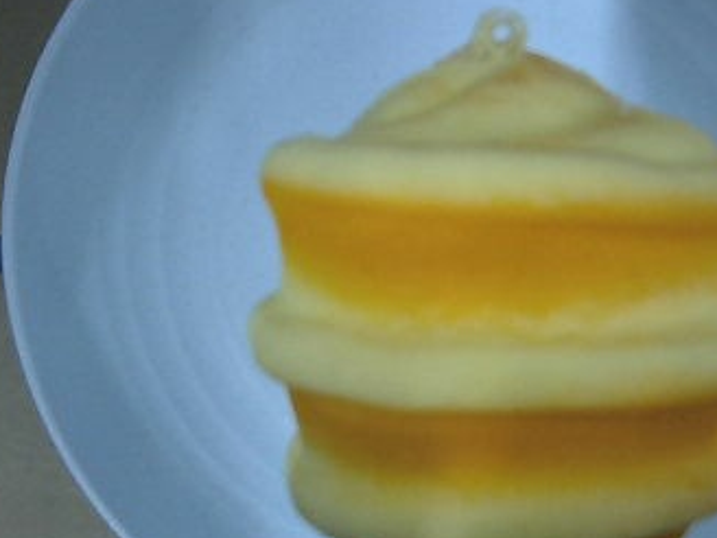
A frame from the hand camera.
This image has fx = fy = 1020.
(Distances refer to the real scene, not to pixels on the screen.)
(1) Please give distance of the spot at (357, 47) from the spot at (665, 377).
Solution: 0.148 metres
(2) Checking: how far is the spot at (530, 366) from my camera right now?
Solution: 0.100 metres
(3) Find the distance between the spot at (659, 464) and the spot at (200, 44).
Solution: 0.160 metres
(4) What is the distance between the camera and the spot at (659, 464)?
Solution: 0.104 metres
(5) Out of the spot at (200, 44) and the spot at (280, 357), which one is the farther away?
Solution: the spot at (200, 44)
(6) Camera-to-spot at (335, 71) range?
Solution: 0.235 metres
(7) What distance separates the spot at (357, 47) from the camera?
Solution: 0.232 metres
